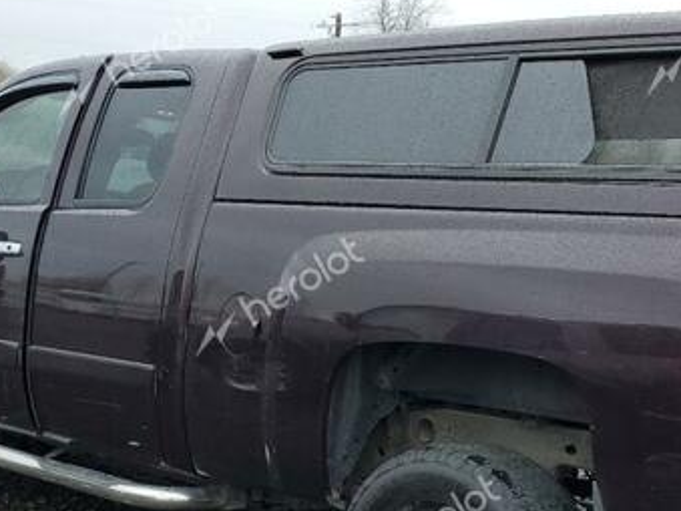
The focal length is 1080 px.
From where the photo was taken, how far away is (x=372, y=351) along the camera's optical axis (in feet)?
10.4

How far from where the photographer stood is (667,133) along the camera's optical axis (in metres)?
2.78

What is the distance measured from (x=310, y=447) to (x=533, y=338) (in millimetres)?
860

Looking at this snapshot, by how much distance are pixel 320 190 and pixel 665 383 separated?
4.21 ft

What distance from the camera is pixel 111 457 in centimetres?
384

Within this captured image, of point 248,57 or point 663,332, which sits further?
point 248,57

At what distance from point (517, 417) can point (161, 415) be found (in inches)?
47.9

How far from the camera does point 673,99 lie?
9.15 feet

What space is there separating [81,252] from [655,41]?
2.11m

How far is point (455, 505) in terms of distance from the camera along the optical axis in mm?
2844

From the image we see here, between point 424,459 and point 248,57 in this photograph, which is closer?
point 424,459

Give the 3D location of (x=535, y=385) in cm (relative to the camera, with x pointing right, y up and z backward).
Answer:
(53, -35, -288)

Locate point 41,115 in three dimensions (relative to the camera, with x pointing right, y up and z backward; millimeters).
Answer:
(-1183, 543, -4506)

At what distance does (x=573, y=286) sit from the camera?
8.72 feet

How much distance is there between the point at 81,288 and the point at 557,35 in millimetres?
1862

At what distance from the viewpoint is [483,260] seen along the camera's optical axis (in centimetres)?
284

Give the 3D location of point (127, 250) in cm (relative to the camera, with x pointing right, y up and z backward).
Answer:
(-71, 1, -375)

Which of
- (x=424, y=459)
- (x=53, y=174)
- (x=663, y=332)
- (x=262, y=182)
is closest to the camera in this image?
(x=663, y=332)

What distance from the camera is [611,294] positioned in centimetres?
260

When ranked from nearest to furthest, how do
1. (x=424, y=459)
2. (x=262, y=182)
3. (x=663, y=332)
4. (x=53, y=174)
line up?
(x=663, y=332) < (x=424, y=459) < (x=262, y=182) < (x=53, y=174)

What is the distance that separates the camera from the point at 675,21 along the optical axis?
9.18 feet

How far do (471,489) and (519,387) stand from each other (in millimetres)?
319

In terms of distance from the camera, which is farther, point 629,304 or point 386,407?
point 386,407
